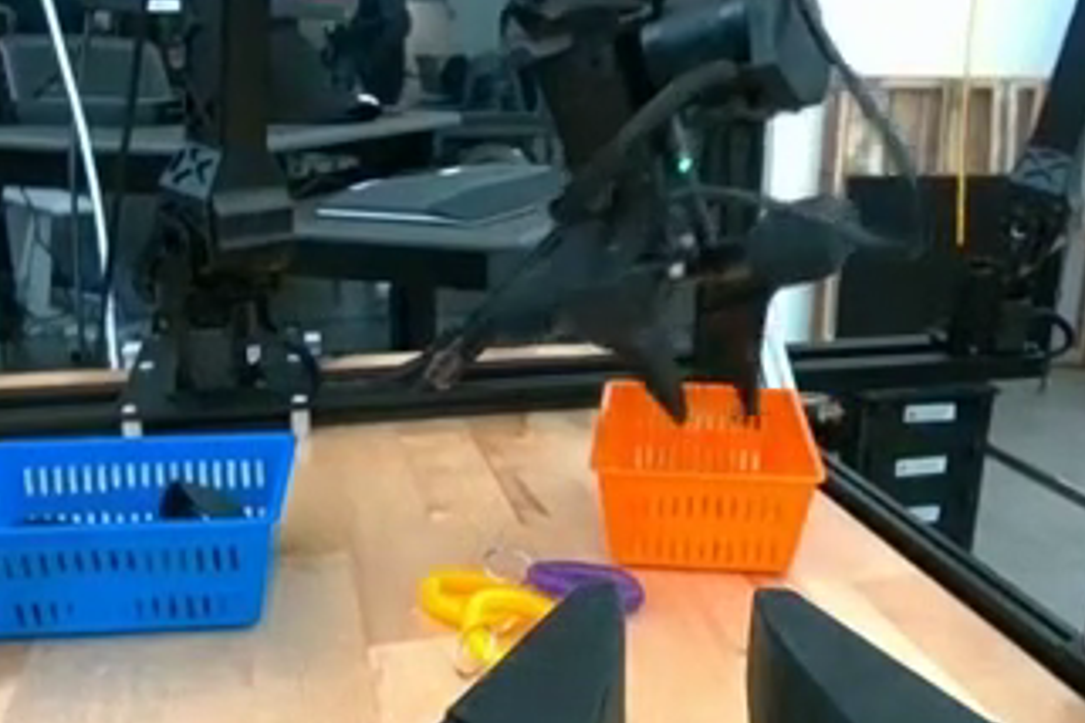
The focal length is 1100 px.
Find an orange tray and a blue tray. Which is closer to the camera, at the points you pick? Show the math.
Orange tray: pixel (711, 481), depth ≈ 52.3 cm
Blue tray: pixel (116, 569), depth ≈ 45.5 cm
Comparison: 45.5 < 52.3
Answer: blue tray
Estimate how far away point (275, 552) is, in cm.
54.6
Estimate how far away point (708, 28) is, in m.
0.478
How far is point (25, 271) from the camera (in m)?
2.419
